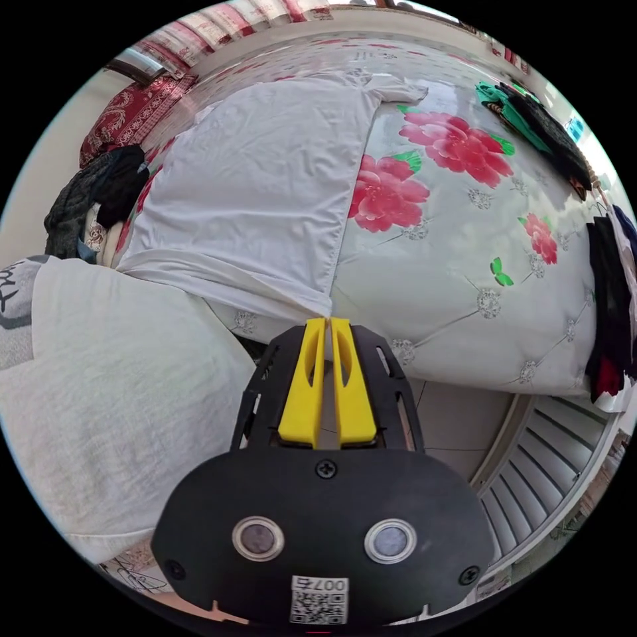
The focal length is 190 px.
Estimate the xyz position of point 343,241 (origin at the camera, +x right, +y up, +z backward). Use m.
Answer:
(0.030, 0.096, -0.199)

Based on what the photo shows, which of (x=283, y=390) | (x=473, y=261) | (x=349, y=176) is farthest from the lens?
(x=349, y=176)

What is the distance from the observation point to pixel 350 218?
0.199 metres

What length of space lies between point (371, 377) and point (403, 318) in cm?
13.0

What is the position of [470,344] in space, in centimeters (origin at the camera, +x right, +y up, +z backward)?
(17.0, -2.0, -16.5)

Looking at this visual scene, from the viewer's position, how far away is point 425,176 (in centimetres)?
17.4

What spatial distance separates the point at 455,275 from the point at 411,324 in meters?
0.076

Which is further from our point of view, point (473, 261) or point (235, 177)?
point (235, 177)

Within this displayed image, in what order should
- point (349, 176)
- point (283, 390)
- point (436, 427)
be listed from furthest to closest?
point (436, 427) → point (349, 176) → point (283, 390)

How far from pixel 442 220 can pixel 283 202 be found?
203 mm

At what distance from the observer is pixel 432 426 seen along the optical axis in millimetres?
925

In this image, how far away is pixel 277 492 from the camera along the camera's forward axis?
3.9 centimetres

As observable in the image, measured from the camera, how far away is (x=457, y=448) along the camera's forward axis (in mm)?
879

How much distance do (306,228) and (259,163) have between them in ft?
0.534

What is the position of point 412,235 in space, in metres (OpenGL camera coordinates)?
(0.108, 0.103, -0.181)

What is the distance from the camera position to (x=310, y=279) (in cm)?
20.2

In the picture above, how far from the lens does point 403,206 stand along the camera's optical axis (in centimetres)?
18.4

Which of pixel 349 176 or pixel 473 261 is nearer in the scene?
pixel 473 261

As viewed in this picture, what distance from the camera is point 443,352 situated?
17.7 cm

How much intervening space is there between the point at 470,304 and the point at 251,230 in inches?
11.11

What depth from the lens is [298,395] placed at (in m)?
0.072

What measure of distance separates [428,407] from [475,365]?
39.55 inches
